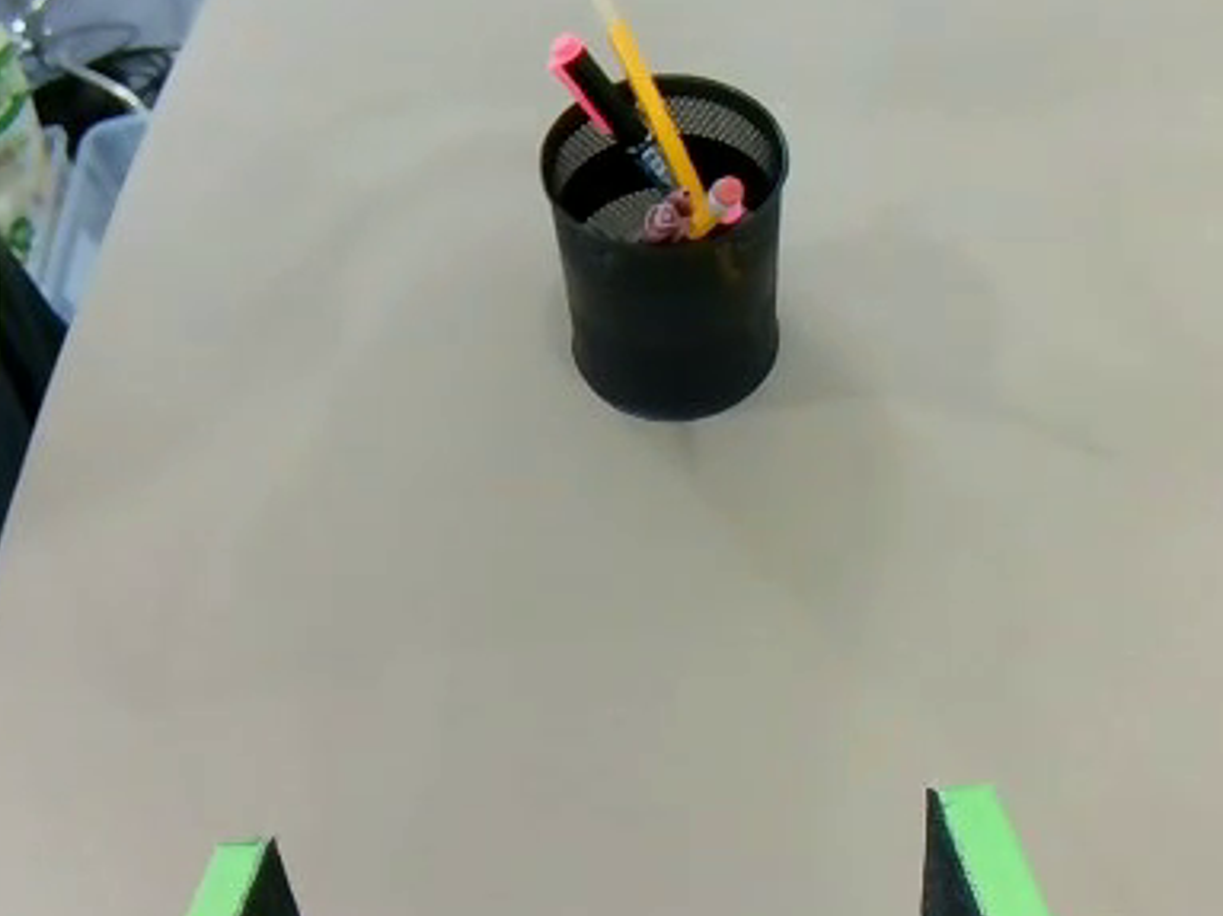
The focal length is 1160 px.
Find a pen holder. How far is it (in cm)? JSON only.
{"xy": [675, 320], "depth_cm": 38.6}
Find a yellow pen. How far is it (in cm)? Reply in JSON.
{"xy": [646, 97], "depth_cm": 36.3}
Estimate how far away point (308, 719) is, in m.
0.397
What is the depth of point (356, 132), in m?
0.538
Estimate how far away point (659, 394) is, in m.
0.427
